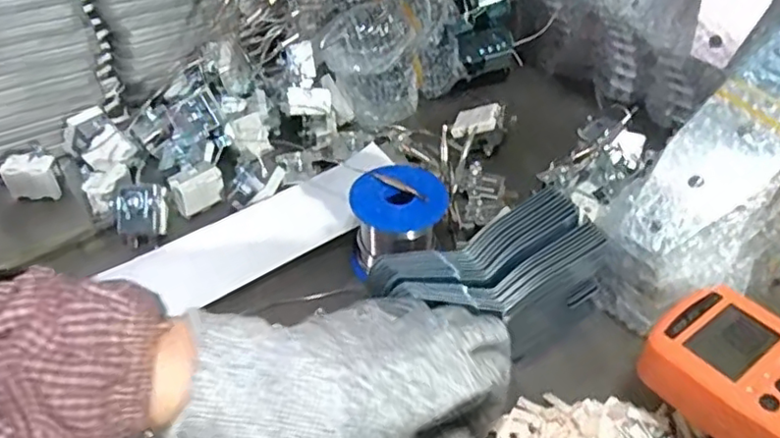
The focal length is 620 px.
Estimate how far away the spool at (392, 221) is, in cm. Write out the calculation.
Opposite edges: (366, 171), (365, 278)
Actual size ≈ 7.3 cm
Size in pixels = √((366 - 365)² + (278 - 171)²) = 107 px
Depth = focal length × actual size / size in pixels = 620 × 7.3 / 107 = 42.3 cm
